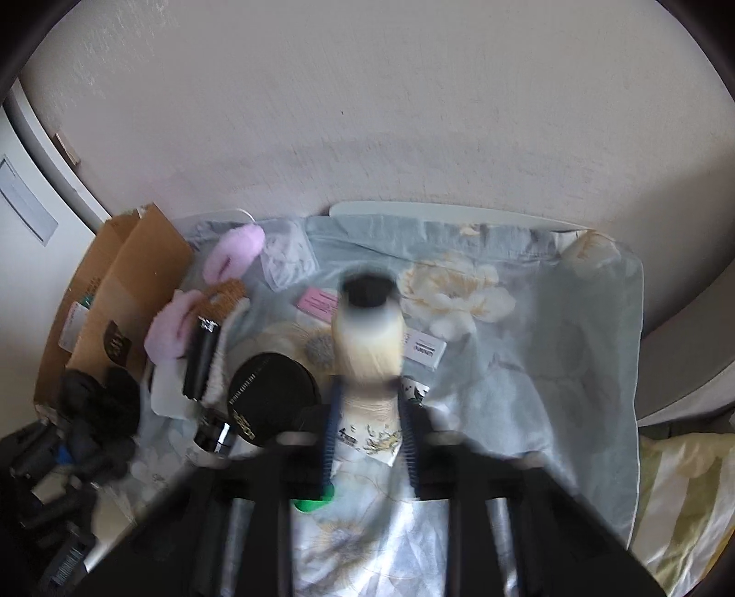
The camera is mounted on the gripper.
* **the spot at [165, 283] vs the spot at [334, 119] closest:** spot at [334, 119]
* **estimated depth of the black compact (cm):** 19.2
